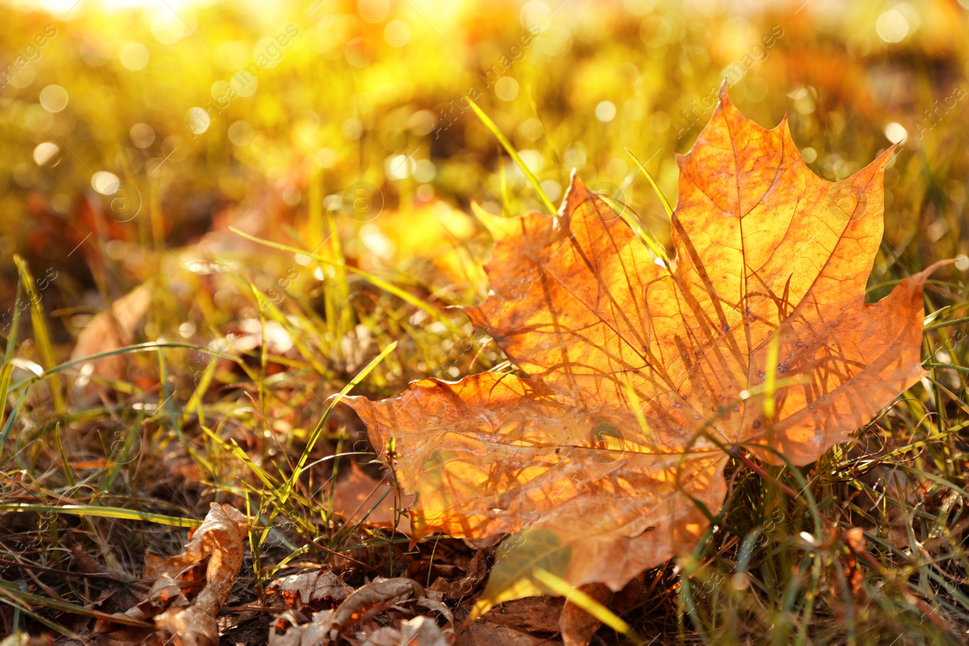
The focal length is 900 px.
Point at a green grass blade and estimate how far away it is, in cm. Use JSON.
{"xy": [363, 275], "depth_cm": 22.5}
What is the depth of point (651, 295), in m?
0.182
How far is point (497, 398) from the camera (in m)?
0.181
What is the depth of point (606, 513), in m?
0.167
